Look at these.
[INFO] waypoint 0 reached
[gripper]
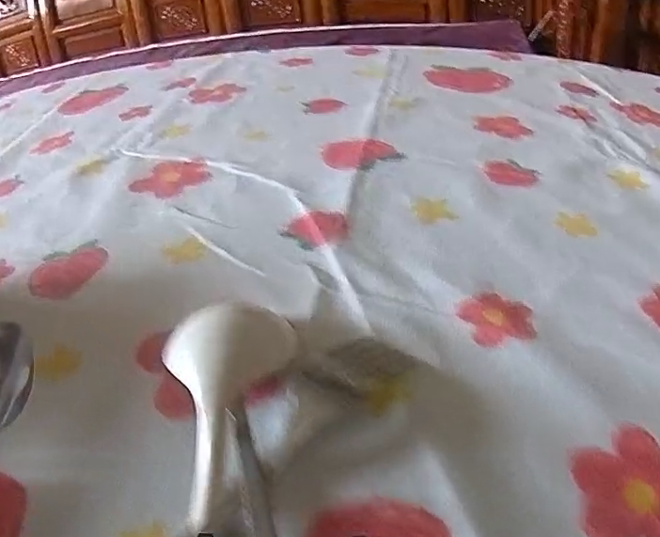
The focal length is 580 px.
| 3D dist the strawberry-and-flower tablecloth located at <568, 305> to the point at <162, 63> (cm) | 57 |
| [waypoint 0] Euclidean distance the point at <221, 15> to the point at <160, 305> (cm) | 114 |
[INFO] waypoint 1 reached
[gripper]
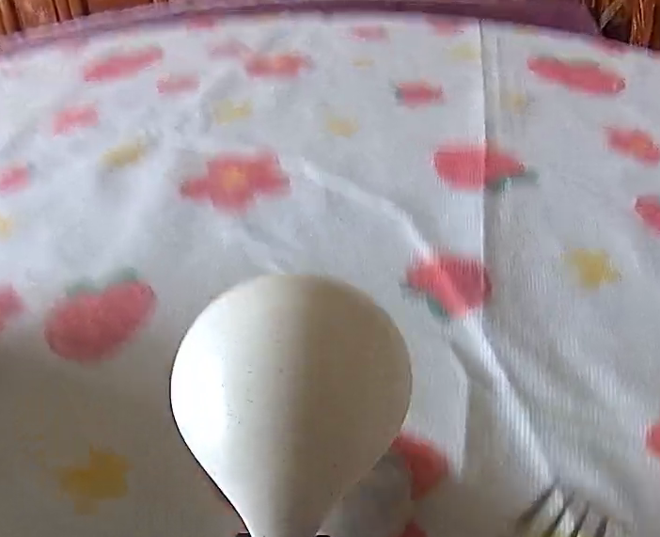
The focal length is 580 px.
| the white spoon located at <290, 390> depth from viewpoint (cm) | 11 |
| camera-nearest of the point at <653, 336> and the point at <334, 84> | point at <653, 336> |
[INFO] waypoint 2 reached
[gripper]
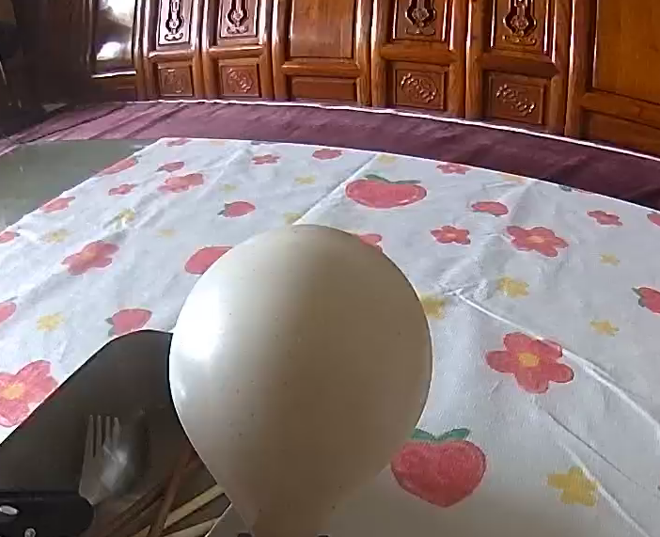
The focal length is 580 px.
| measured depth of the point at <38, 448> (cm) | 25 |
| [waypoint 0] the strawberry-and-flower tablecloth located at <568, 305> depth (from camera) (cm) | 25 |
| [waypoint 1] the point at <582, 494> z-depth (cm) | 15 |
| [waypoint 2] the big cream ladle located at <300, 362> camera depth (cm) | 11 |
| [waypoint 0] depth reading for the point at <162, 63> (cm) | 65 |
